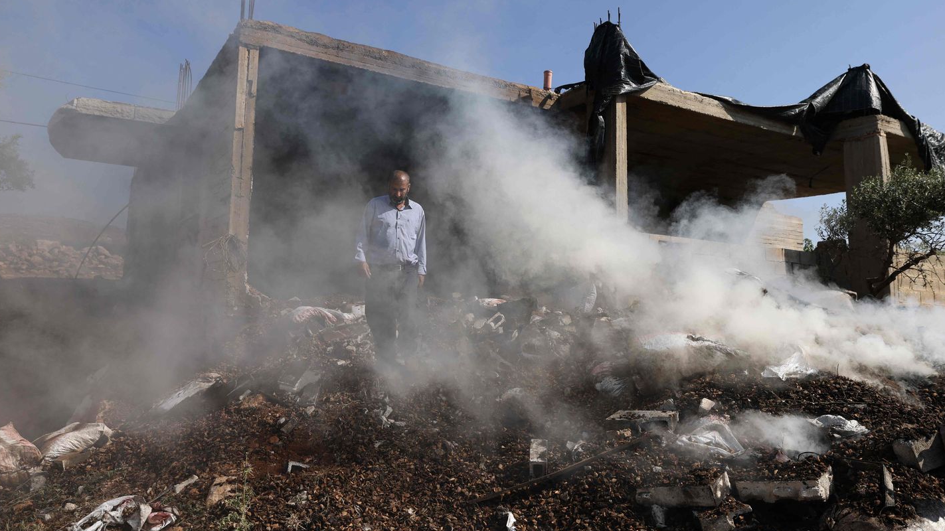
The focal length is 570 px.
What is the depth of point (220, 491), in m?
3.06
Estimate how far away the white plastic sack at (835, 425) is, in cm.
344.3
